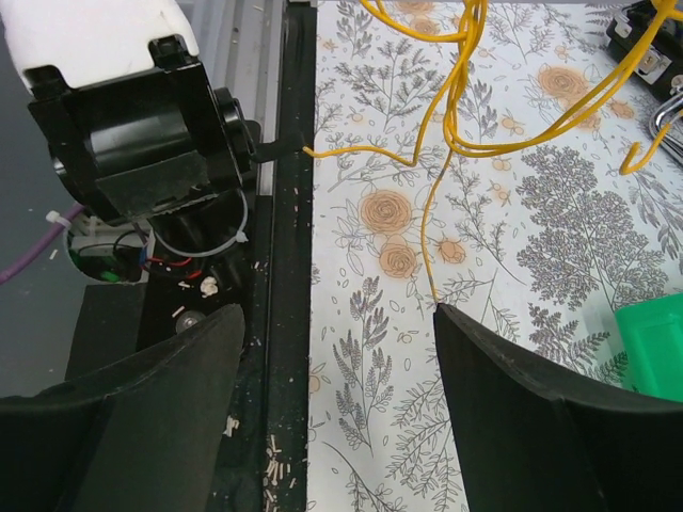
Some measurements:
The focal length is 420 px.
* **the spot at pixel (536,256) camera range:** 0.300 metres
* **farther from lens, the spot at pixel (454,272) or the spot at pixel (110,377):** The spot at pixel (454,272)
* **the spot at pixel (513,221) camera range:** 0.312 metres
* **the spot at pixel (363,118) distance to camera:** 0.355 metres
